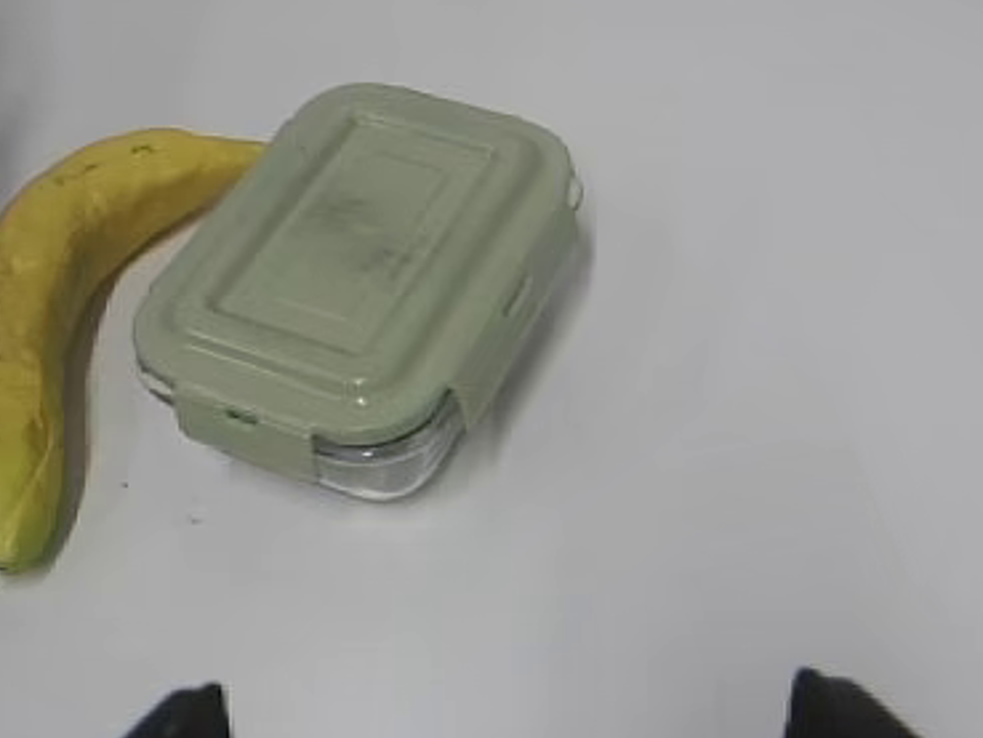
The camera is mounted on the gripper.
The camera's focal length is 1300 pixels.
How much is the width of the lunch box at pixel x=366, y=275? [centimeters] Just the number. 10.6
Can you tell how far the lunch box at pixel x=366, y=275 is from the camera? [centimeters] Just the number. 39.7
